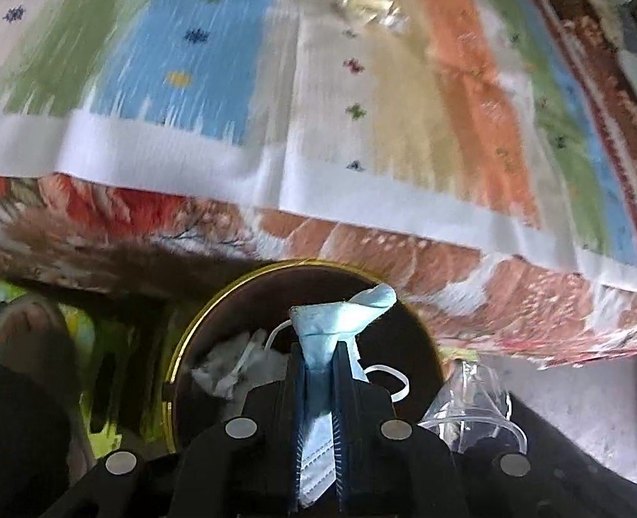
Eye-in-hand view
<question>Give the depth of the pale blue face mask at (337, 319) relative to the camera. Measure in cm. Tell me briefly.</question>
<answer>Close to 12.9 cm.</answer>
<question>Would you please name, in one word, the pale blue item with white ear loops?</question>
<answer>Mask</answer>
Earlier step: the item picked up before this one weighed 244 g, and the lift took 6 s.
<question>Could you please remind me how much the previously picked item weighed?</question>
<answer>244 g</answer>
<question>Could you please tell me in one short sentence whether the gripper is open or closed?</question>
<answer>The gripper is closed on an item.</answer>
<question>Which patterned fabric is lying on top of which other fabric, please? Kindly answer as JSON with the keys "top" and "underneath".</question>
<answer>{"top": "striped cloth", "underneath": "floral cloth"}</answer>
